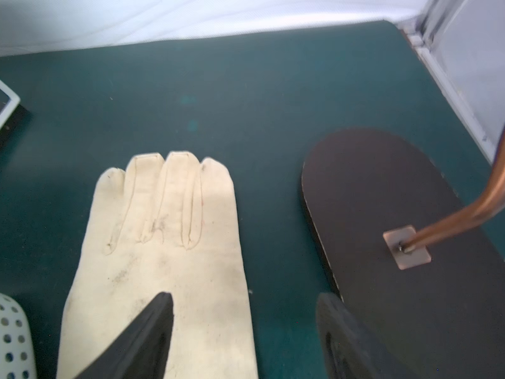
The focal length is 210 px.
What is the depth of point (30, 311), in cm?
17.8
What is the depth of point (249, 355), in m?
0.151
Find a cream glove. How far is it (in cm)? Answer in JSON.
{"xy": [167, 229], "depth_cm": 18.8}
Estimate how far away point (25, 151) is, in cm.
25.9
